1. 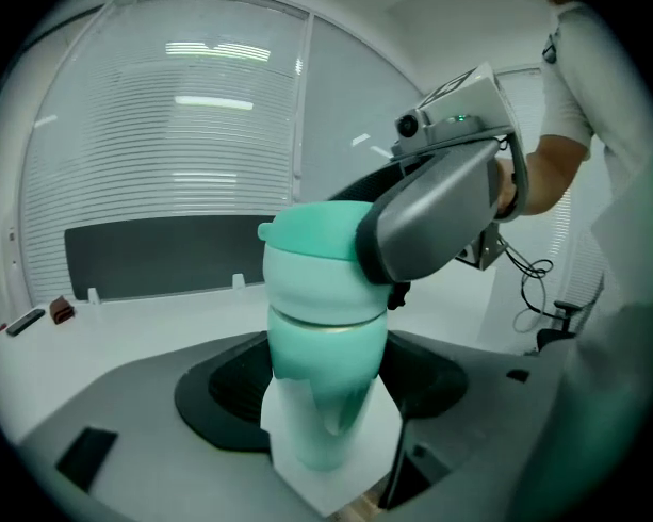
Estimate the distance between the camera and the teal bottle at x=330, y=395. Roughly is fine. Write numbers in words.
sixty-five millimetres
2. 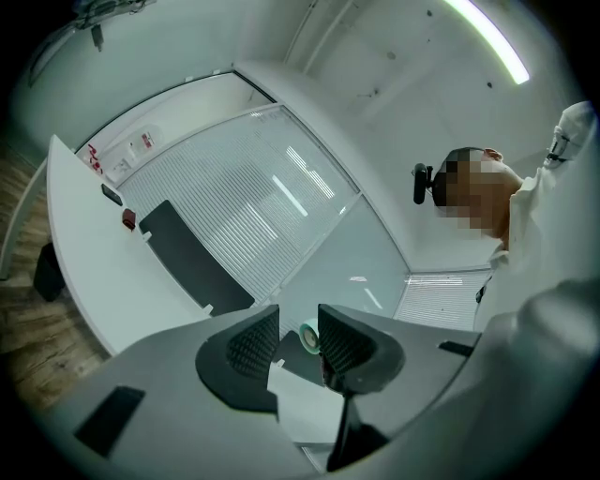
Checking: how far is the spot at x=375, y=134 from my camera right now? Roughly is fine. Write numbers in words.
one thousand four hundred ninety millimetres
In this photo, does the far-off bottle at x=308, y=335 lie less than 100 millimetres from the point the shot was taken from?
no
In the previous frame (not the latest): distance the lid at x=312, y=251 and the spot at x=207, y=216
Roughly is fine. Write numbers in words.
five hundred fifty-two millimetres
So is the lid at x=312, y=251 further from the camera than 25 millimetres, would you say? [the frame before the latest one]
yes
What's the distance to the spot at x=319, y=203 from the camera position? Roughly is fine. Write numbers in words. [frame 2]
one thousand one hundred thirty-two millimetres
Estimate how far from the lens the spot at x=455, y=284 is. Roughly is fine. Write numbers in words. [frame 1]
five hundred fifty-four millimetres
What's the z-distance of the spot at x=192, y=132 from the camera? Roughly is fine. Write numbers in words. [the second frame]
seven hundred sixty-seven millimetres
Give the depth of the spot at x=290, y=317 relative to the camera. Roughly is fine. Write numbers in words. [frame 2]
eight hundred seventy millimetres
